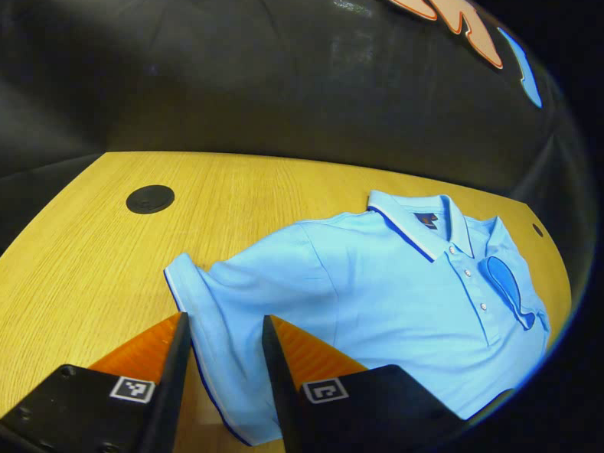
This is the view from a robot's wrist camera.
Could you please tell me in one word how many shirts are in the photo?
One

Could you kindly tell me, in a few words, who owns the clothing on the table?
Sorry, the photo can't show that.

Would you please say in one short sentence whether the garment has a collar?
Yes, the garment has a collar.

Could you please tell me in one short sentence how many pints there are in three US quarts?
There are six US pints in three US quarts.

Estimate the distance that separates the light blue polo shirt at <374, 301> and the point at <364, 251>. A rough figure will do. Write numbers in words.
Two inches

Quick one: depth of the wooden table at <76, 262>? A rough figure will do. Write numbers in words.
Five inches

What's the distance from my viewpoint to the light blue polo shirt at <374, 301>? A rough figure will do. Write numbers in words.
Seven inches

